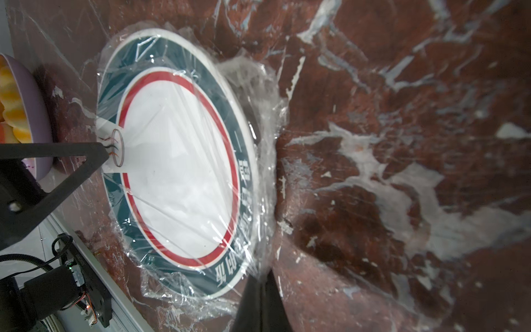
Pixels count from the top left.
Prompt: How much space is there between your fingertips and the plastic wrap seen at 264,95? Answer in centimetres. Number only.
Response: 8.9

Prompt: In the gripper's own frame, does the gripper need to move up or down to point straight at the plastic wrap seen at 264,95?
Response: up

